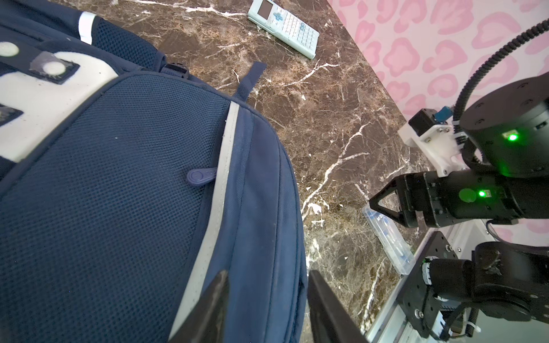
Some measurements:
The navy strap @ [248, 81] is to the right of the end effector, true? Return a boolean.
False

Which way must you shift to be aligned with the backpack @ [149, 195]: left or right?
Left

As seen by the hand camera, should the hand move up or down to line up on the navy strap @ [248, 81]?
Up

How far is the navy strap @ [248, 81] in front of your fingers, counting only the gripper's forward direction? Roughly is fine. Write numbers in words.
Thirty centimetres

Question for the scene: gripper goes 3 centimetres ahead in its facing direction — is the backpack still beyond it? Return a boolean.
True

